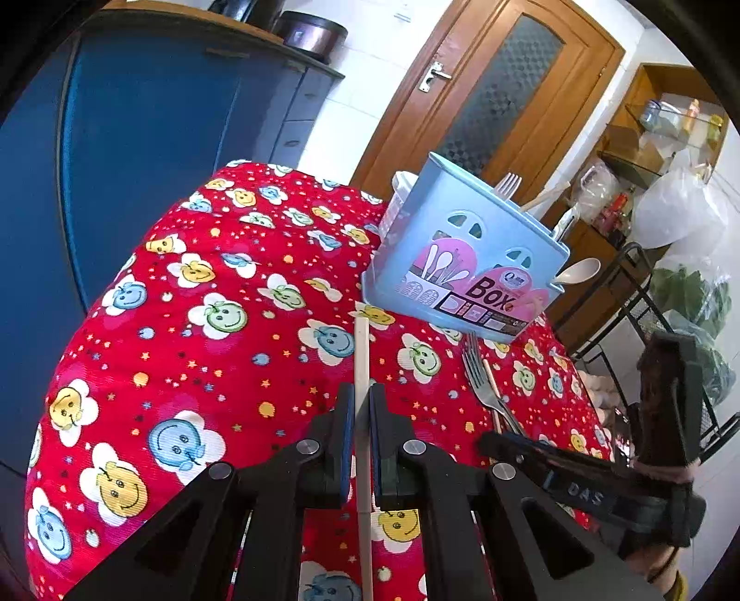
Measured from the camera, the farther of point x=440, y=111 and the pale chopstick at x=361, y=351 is point x=440, y=111.
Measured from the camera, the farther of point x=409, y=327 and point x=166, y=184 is point x=166, y=184.
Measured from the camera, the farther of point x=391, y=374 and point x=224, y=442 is point x=391, y=374.
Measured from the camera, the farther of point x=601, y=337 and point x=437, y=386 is point x=601, y=337.
